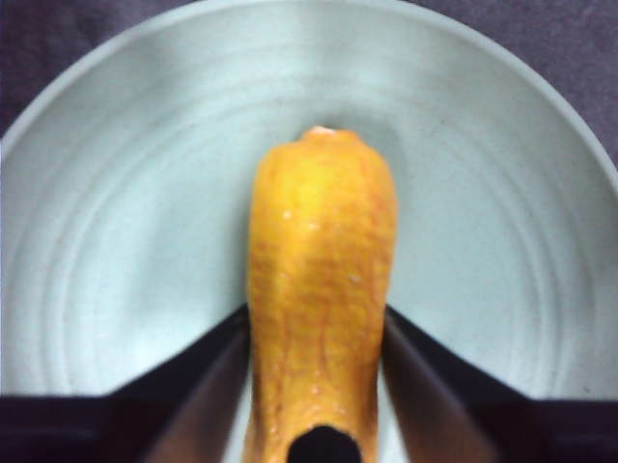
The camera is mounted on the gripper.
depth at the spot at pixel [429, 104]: 132 millimeters
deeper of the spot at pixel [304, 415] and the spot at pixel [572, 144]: the spot at pixel [572, 144]
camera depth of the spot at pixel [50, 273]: 130 millimeters
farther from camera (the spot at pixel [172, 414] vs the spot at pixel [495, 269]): the spot at pixel [495, 269]
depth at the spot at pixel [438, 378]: 88 millimeters
